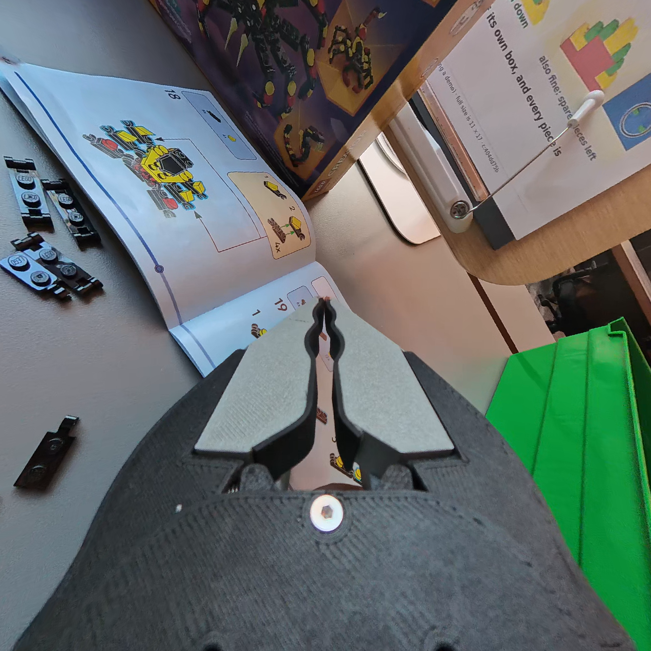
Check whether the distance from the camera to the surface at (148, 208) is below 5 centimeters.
No.
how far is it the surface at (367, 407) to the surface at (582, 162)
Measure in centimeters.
21.7 centimeters.
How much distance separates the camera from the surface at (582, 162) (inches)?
6.7 inches.
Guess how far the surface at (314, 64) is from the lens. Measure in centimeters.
14.0 centimeters.
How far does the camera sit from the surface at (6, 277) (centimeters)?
9.8 centimeters.
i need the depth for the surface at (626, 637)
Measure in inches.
1.6 inches.
